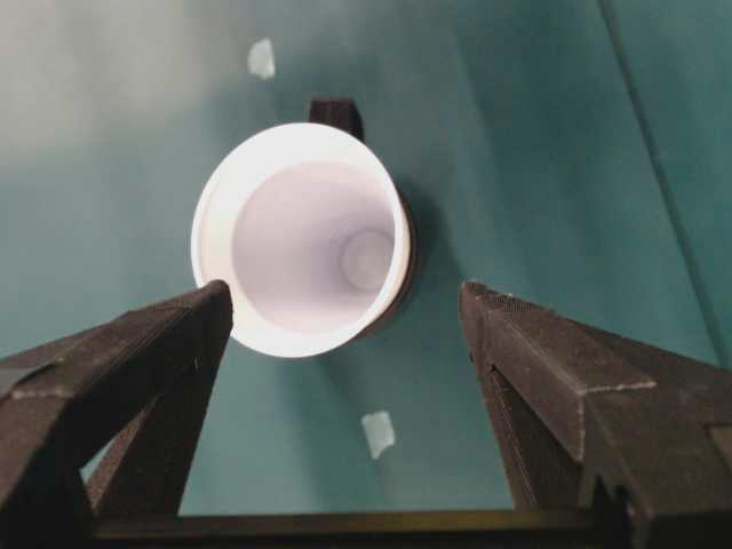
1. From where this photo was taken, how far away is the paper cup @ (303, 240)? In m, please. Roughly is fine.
0.31 meters
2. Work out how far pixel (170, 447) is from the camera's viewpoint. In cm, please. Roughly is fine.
13 centimeters
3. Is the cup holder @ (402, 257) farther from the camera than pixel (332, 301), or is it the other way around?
Pixel (332, 301)
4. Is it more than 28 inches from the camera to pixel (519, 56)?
Nope
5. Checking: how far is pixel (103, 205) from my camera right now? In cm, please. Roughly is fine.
36 centimeters
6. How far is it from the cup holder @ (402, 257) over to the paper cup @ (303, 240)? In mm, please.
69 millimeters
